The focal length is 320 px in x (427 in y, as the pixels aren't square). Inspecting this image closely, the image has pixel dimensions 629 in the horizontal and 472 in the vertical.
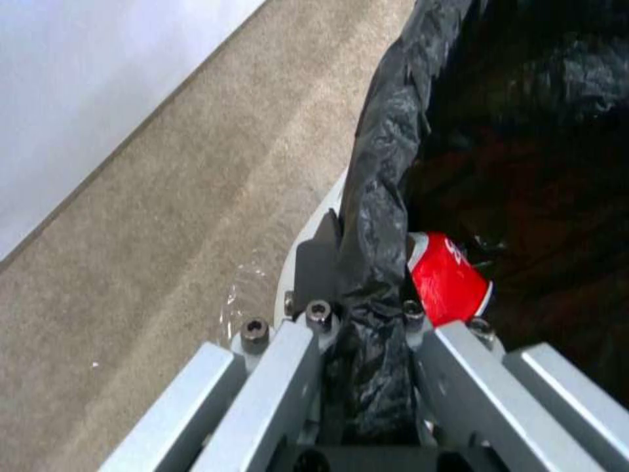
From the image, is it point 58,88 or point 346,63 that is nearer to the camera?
point 58,88

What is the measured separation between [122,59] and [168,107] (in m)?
0.12

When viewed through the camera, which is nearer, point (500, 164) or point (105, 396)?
point (500, 164)

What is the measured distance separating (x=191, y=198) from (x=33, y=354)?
0.645ft

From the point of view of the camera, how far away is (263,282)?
400mm

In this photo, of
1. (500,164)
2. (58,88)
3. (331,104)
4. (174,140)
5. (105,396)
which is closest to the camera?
(500,164)

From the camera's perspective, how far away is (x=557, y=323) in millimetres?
219

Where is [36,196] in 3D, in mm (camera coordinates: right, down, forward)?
(-283, -29, 323)

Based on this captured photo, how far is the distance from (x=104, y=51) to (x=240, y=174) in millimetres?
183

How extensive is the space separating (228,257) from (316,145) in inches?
7.48

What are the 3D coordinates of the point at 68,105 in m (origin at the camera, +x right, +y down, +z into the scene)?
(-0.231, -0.090, 0.299)

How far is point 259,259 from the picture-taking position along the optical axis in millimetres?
408

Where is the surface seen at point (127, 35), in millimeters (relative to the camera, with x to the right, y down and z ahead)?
(-186, -148, 316)

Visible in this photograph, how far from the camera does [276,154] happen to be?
1.532 ft

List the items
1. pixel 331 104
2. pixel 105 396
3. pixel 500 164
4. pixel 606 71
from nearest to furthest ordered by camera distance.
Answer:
pixel 606 71 → pixel 500 164 → pixel 105 396 → pixel 331 104

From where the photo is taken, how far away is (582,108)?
17.6 centimetres

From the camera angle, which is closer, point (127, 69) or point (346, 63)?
point (127, 69)

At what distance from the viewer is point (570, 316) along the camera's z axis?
0.21 m

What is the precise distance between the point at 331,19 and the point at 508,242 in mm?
488

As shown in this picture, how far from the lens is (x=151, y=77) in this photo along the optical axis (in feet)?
1.25

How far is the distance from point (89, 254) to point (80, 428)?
0.14m

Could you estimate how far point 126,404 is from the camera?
0.32 meters

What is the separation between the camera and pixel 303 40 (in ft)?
1.84
